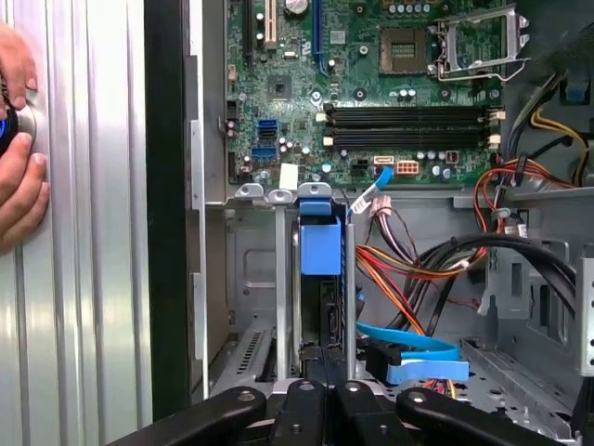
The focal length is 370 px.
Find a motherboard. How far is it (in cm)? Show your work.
Location: (345, 88)
Opposite edges: (226, 93), (501, 93)
Apparent span = 501 − 226 = 275 px
Real span ≈ 24.5 cm
Depth = focal length × real span ÷ apparent span = 370 × 24.5 ÷ 275 = 33.0 cm
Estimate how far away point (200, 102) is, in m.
0.18
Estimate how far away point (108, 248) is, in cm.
35.8
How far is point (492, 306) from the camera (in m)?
0.29
